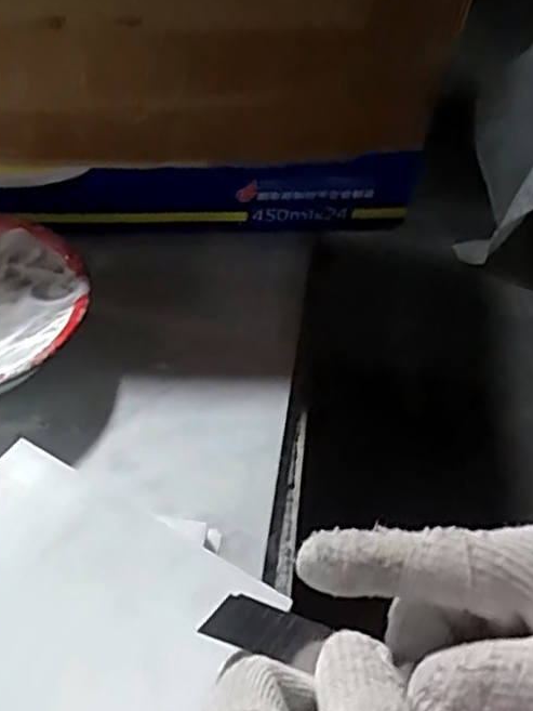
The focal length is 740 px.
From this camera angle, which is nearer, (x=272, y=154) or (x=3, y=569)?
(x=3, y=569)

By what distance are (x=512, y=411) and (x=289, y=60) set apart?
1.228 meters

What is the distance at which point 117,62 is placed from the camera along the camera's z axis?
1.493ft

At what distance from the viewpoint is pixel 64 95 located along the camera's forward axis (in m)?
0.469

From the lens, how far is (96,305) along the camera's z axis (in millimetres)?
504

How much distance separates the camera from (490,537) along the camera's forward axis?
265 millimetres

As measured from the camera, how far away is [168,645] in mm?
295

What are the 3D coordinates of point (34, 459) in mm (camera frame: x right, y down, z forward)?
(-113, 50, 345)

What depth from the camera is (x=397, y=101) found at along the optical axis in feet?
1.704

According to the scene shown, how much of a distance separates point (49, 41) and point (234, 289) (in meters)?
0.207

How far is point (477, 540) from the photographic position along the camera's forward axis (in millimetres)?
263

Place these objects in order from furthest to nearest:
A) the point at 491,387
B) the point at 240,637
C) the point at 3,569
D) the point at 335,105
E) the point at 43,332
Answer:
the point at 491,387 → the point at 335,105 → the point at 43,332 → the point at 3,569 → the point at 240,637

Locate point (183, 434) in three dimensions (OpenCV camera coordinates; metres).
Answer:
(-0.051, 0.048, 0.445)

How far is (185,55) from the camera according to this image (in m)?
0.461

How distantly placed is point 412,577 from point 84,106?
36.3cm

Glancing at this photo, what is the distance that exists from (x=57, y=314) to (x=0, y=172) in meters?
0.141

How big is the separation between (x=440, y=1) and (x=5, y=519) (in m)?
0.392

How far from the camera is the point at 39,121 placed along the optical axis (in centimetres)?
48.2

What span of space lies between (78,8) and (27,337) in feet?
0.632

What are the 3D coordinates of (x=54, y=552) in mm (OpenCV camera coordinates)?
(-93, 87, 313)

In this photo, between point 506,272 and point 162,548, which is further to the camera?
point 506,272

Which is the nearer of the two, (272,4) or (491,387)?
(272,4)

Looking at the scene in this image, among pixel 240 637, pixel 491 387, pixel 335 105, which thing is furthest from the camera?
pixel 491 387
